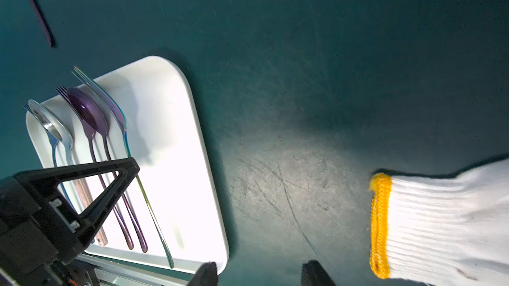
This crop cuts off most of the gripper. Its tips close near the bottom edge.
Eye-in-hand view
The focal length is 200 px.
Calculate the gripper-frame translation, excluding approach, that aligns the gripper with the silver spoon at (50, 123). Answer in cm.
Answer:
27.8 centimeters to the left and 1.8 centimeters up to line up with the silver spoon at (50, 123).
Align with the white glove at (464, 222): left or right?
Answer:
Right, as far as I can tell.
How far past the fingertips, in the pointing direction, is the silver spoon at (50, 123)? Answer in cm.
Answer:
19.8 centimeters from the fingertips.
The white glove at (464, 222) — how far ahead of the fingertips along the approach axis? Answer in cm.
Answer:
4.1 centimeters from the fingertips.
